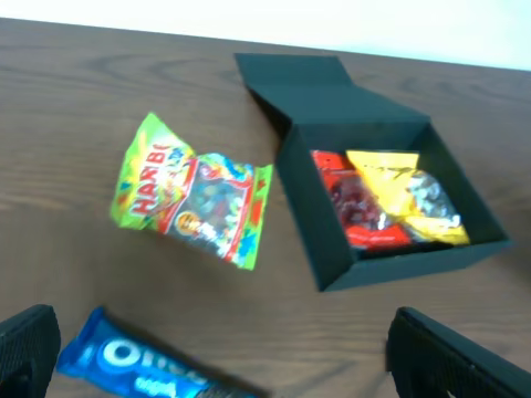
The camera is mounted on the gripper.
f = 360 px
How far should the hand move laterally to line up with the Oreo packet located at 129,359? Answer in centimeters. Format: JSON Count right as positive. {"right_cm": -7.2}
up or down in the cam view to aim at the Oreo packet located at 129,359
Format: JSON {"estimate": "down"}
